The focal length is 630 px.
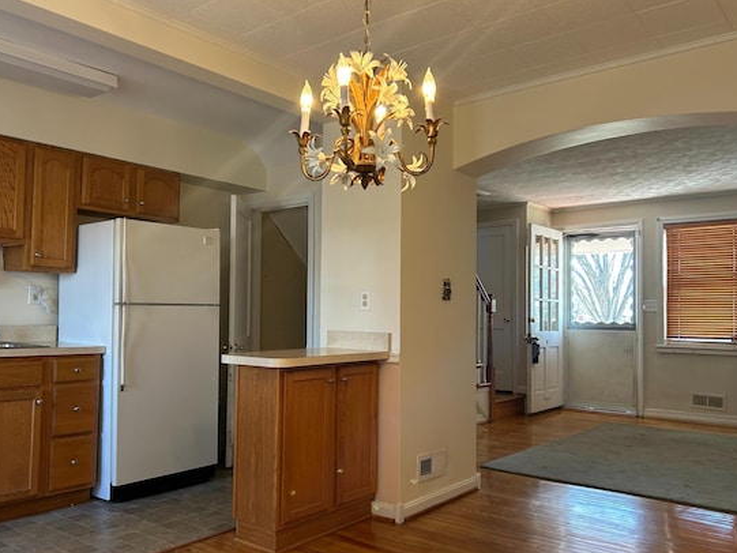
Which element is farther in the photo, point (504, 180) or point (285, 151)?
point (504, 180)

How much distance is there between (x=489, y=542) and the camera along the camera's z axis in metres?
3.12

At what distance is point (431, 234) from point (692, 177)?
3.72m

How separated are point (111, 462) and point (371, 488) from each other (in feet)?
5.12

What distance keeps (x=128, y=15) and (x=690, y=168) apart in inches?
196

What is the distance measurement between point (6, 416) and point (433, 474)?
240cm

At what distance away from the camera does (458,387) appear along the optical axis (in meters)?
3.97

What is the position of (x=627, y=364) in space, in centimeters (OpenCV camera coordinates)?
(308, 105, 747)

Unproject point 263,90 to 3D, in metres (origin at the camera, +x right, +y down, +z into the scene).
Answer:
(-0.55, -0.97, 3.31)

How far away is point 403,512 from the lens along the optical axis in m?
3.44

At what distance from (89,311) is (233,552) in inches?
71.3

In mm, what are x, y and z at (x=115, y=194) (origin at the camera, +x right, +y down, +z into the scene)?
(-1659, -538, 4101)

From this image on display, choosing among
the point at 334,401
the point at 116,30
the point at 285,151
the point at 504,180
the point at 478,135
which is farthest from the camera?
the point at 504,180

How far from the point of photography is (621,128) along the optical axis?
344cm

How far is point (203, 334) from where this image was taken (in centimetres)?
421

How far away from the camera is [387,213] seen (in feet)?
11.8

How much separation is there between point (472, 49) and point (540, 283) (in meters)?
4.82

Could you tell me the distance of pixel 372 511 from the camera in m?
3.51

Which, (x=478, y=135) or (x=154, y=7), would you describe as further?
(x=478, y=135)

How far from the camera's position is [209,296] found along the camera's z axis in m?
4.26

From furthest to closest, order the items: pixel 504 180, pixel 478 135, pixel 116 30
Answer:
pixel 504 180
pixel 478 135
pixel 116 30

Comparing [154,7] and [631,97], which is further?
[631,97]

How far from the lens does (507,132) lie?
12.3 ft
